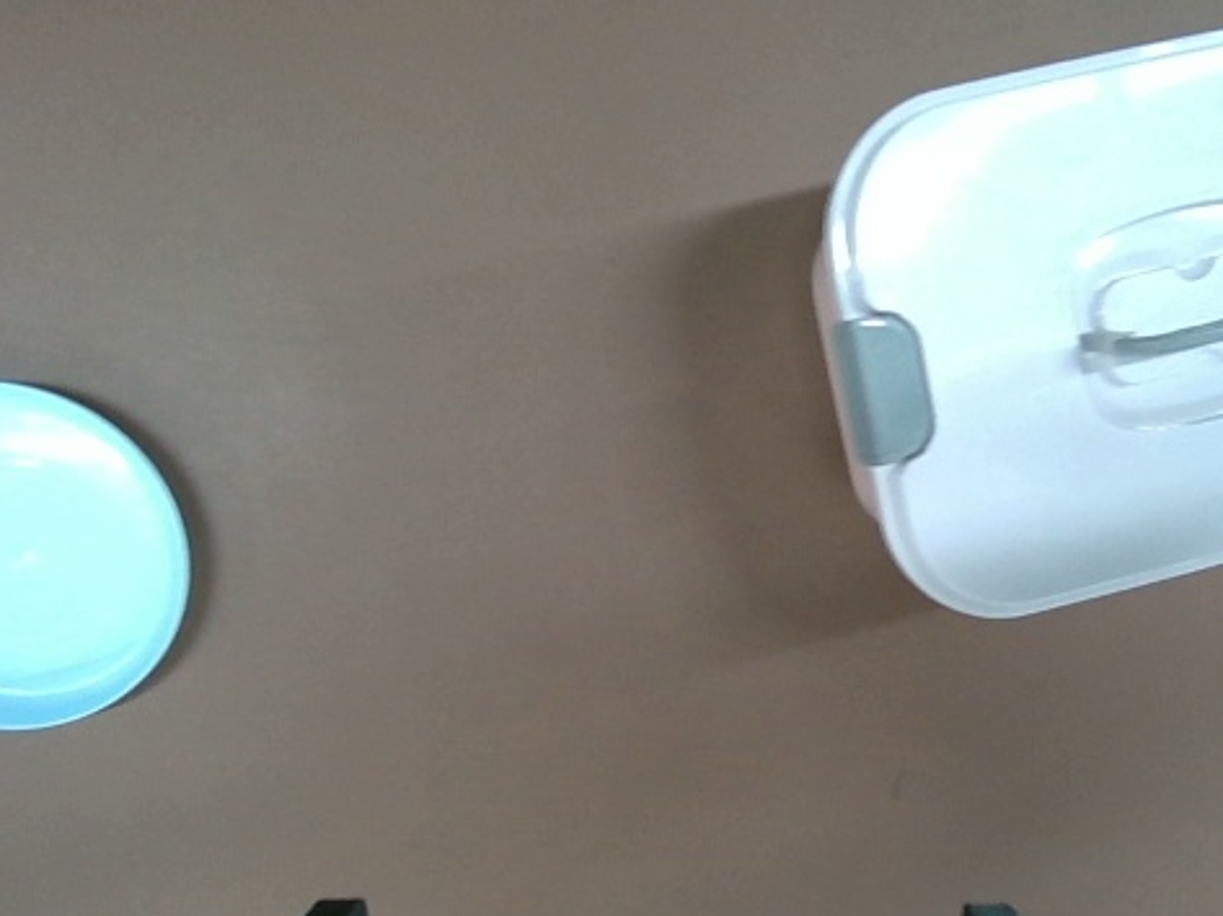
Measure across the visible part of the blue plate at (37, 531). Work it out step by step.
True size: about 18.2 cm
Edges: (40, 389), (40, 725)
Size in the image = 725 - 389 = 336 px
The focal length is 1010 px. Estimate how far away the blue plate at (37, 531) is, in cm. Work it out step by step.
Depth = focal length * true size / size in the image = 1010 * 18.2 / 336 = 54.7 cm
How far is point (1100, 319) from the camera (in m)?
0.45
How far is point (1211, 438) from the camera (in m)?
0.47
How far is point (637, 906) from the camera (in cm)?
63.0
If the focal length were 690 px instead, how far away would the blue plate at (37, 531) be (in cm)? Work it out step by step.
Depth = focal length * true size / size in the image = 690 * 18.2 / 336 = 37.4 cm
